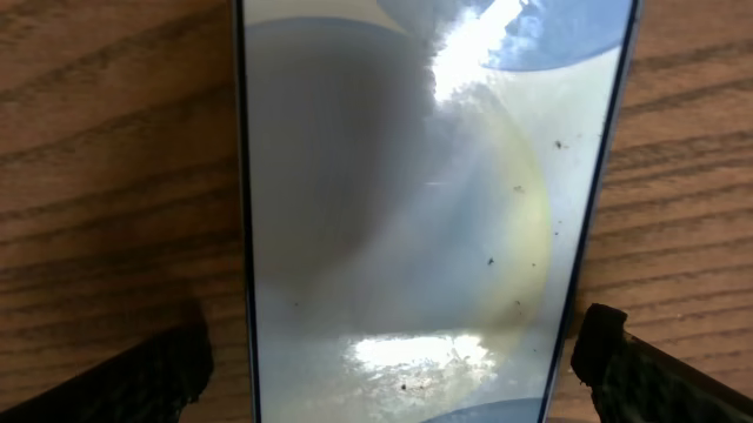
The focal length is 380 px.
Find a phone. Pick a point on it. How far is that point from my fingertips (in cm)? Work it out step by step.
Where the fingertips would meet: pixel (374, 347), depth ≈ 9.5 cm
Phone: pixel (427, 106), depth ≈ 8.8 cm
Forward = object depth - fingertip depth = 8.8 - 9.5 = -0.7 cm
Right of the fingertips ≈ 1.2 cm
Down from the fingertips ≈ -5.8 cm
Straight-line distance = √(forward² + right² + down²) = √((-0.7)² + 1.2² + (-5.8)²) = 6.0 cm
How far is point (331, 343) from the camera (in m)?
0.105
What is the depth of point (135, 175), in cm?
9.1
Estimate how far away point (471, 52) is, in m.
0.084
